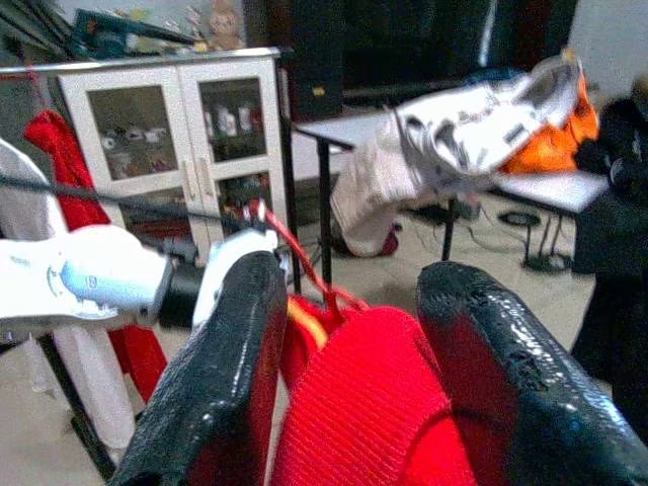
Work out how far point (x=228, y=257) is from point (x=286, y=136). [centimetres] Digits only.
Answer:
96.7
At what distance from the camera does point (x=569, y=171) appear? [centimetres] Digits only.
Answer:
71.0
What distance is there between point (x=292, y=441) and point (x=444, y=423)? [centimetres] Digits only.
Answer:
3.2
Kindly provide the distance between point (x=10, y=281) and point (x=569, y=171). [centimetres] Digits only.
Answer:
79.1
